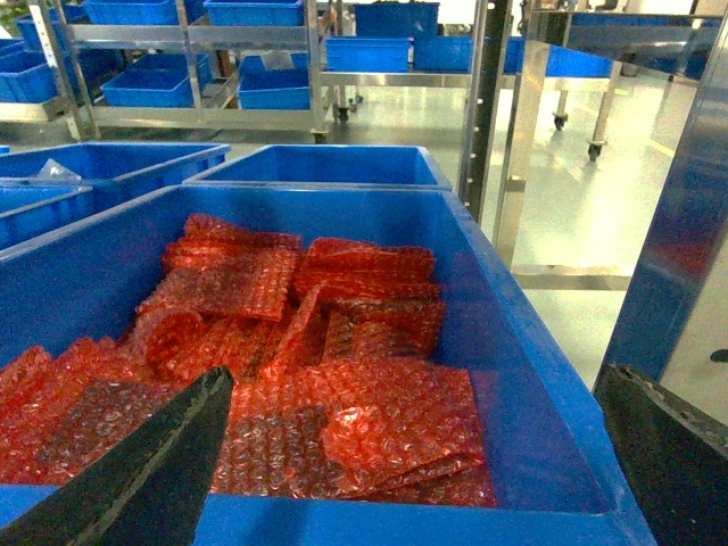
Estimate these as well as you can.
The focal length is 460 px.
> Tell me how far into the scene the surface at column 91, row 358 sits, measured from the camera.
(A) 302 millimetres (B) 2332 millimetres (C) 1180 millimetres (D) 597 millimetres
A
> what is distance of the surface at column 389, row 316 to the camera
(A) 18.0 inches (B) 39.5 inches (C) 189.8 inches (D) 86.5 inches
A
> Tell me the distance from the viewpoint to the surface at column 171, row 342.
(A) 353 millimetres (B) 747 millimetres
A
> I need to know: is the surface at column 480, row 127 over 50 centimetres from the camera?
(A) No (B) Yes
B
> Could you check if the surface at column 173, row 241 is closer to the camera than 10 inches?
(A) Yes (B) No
B
